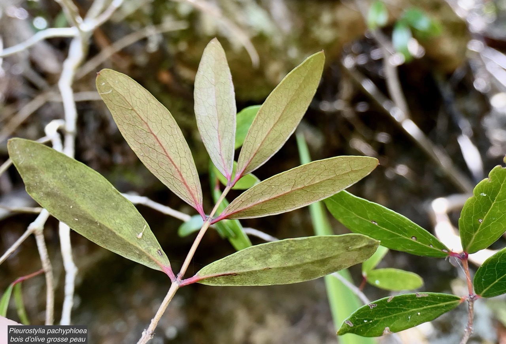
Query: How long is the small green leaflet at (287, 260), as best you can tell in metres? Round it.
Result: 0.06
